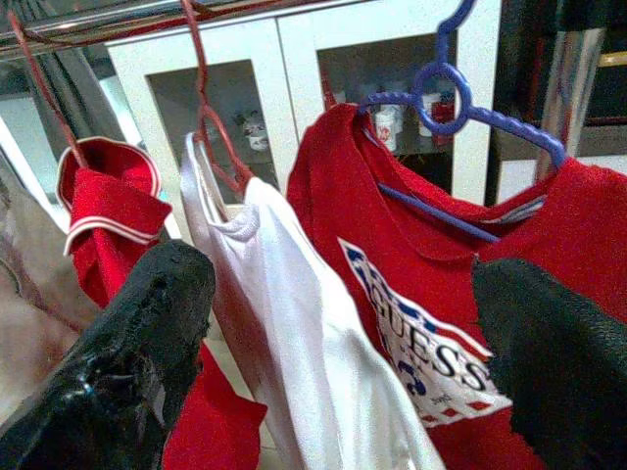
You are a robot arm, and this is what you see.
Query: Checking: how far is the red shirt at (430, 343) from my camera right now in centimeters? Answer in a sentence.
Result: From the lens, the red shirt at (430, 343) is about 32.3 centimeters away.
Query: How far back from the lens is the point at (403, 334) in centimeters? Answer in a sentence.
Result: The depth of the point at (403, 334) is 34.7 centimeters.
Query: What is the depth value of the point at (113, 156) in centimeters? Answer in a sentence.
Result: The point at (113, 156) is at a depth of 39.8 centimeters.
